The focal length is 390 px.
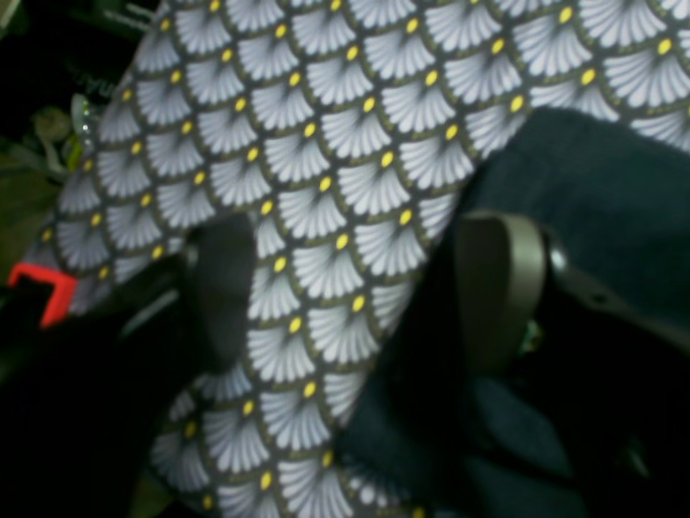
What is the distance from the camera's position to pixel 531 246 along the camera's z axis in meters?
0.077

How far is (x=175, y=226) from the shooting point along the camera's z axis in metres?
0.186

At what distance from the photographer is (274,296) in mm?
170

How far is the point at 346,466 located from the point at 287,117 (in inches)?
5.98

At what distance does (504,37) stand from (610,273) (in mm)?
105

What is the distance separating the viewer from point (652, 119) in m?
0.144

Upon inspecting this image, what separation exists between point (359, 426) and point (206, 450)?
0.067m

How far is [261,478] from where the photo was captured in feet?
0.518

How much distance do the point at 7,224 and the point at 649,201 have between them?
148.0 centimetres

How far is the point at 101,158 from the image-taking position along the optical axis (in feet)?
0.653

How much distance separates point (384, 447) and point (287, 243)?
91mm

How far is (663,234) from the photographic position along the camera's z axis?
0.452ft

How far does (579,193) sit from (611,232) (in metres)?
0.019

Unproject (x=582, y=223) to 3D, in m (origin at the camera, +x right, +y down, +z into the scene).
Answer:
(0.091, -0.014, 0.146)

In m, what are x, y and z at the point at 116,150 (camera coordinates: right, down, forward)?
(-0.114, -0.054, 0.198)

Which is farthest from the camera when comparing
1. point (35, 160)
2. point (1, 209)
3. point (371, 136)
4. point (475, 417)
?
point (1, 209)

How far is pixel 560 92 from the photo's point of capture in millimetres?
153

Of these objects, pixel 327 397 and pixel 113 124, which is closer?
pixel 327 397

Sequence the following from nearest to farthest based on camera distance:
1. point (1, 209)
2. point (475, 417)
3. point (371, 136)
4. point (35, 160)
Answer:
point (475, 417) < point (371, 136) < point (35, 160) < point (1, 209)

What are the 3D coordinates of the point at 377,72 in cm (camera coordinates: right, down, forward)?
(1.5, -8.3, 17.4)

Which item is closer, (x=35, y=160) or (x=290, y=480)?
(x=290, y=480)

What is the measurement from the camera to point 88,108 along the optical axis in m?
0.712

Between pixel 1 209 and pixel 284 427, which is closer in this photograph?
pixel 284 427
